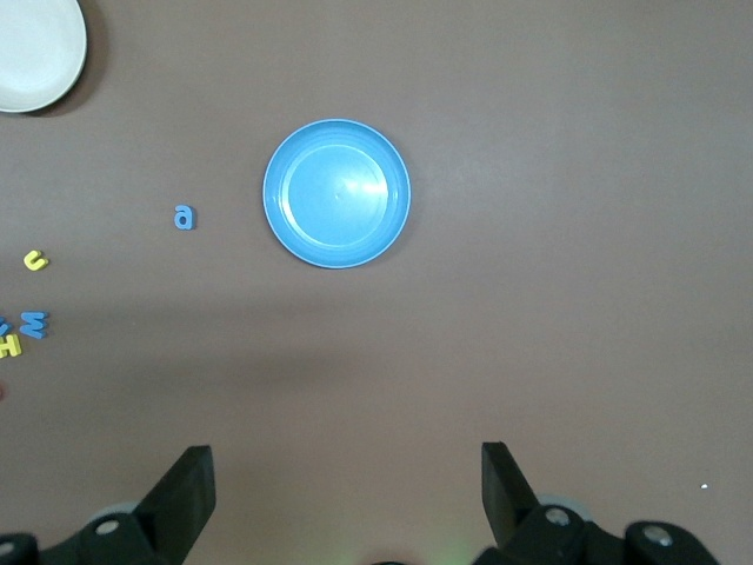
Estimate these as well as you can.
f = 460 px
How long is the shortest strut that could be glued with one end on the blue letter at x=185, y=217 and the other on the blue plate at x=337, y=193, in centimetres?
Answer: 10.3 cm
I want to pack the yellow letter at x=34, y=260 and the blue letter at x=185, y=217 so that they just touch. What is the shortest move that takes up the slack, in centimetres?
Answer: 18.8 cm
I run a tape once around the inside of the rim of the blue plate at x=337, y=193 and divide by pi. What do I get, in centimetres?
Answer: 18.2 cm
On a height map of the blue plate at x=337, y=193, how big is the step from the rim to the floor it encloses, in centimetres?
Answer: 1.6 cm
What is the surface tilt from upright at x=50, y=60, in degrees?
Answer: 88°
